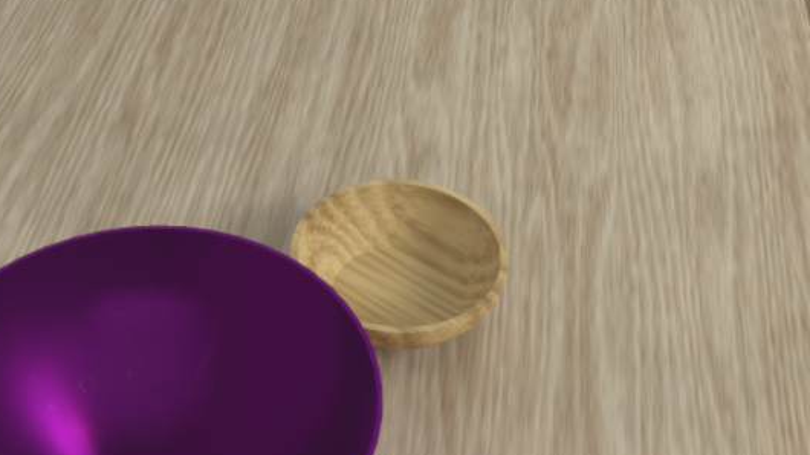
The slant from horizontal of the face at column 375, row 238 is 45°.
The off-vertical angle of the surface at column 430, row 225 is 35°.
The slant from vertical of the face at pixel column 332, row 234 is 33°.
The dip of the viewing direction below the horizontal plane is 44°.
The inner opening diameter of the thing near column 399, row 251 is 9cm.
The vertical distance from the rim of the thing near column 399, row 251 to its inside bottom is 3cm.
